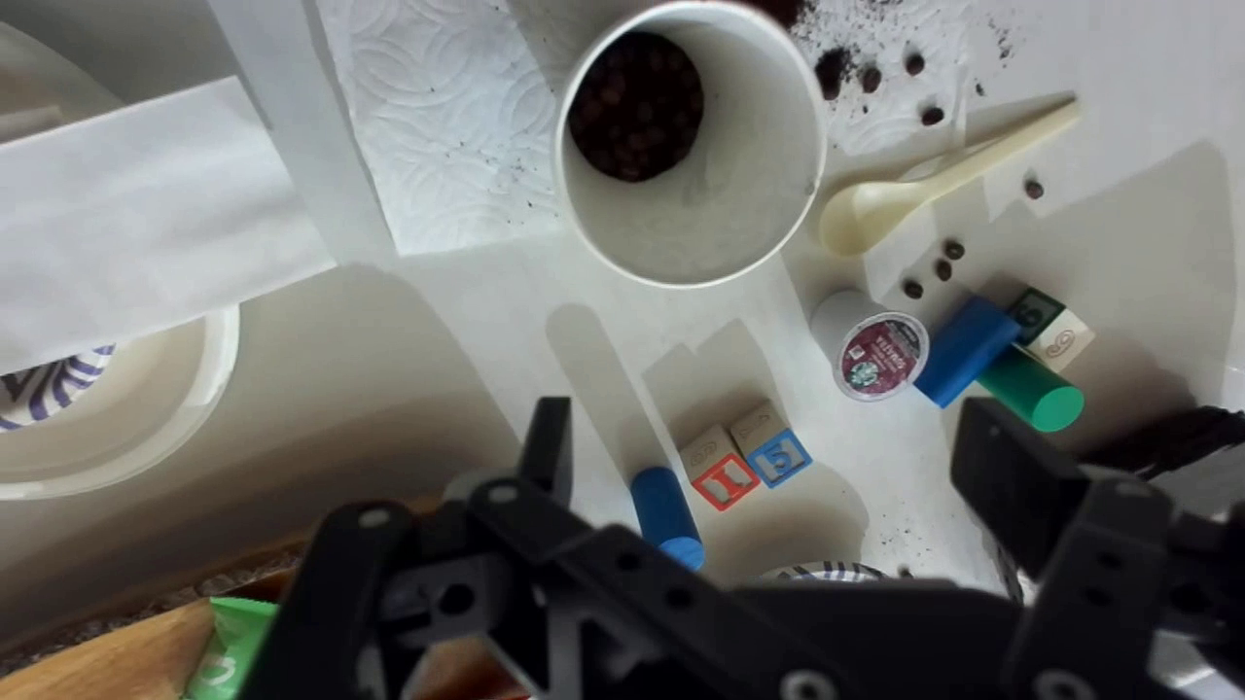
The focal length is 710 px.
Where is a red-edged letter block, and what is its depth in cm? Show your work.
Location: (725, 481)
Opposite edges: (696, 439), (737, 500)
Size in pixels = √((737 - 696)² + (500 - 439)²) = 73 px
Actual size ≈ 4.0 cm
Depth = focal length × actual size / size in pixels = 710 × 4.0 / 73 = 38.9 cm
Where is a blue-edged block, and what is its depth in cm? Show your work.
Location: (780, 458)
Opposite edges: (747, 414), (790, 477)
Size in pixels = √((790 - 747)² + (477 - 414)²) = 76 px
Actual size ≈ 4.1 cm
Depth = focal length × actual size / size in pixels = 710 × 4.1 / 76 = 38.3 cm
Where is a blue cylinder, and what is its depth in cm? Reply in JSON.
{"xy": [665, 507], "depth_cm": 38.4}
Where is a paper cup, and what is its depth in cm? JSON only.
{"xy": [719, 210], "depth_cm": 27.5}
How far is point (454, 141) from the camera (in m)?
0.313
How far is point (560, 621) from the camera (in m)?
0.095
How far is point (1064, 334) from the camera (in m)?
0.382
